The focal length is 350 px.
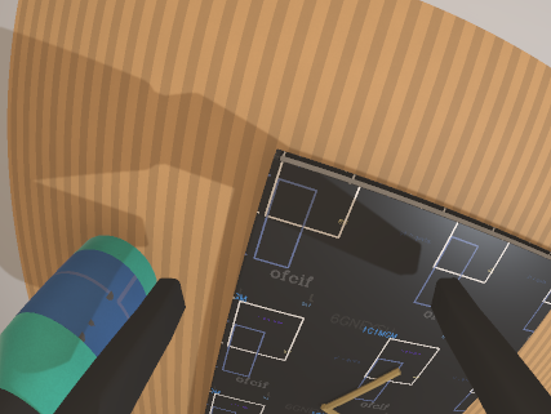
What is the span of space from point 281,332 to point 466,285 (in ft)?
0.299

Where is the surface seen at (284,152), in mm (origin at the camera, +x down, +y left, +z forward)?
(-22, -4, 144)

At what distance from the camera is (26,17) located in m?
0.126

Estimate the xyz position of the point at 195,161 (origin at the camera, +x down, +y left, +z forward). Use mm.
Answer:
(-20, 35, 150)

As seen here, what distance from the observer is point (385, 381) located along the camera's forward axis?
6.55 inches

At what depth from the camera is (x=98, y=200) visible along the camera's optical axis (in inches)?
6.34

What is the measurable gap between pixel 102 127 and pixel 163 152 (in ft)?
0.108

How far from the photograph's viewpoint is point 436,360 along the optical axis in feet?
0.535

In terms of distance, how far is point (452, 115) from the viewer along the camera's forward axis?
0.431 ft

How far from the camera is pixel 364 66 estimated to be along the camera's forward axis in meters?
0.128

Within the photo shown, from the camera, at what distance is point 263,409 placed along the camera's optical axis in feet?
0.619

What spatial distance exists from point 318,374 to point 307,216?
0.307ft

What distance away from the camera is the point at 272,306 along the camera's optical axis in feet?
0.511

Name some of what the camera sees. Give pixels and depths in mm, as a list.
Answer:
- hex key [358,392]: 172 mm
- bottle [61,337]: 106 mm
- book [356,324]: 156 mm
